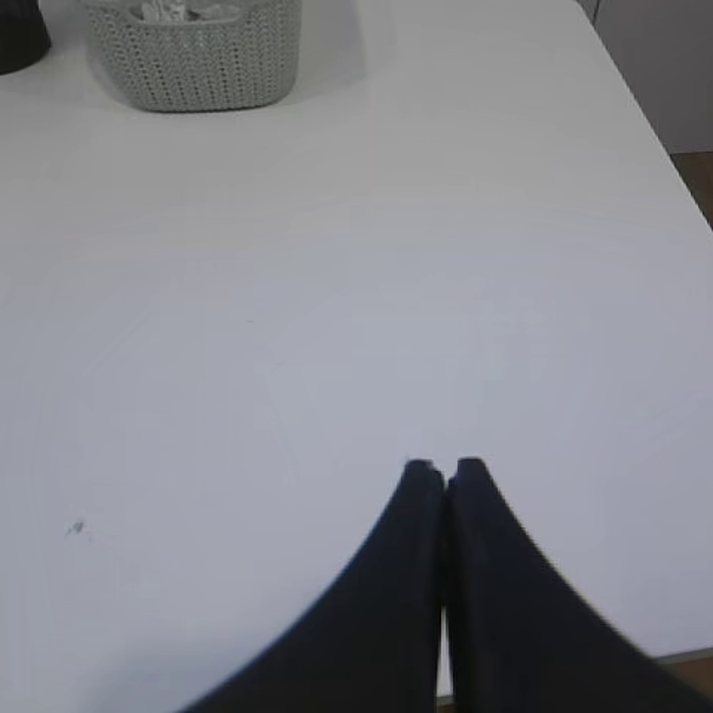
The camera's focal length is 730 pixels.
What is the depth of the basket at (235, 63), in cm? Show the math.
Actual span ≈ 13.3 cm
Edge pixels: (98, 55), (297, 55)
Span in pixels = 297 - 98 = 199 px
Distance from the camera = focal length · actual span / span in pixels = 730 · 13.3 / 199 = 48.8 cm
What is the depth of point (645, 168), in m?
0.534
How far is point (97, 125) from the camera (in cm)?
52.0
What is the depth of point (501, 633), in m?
0.071
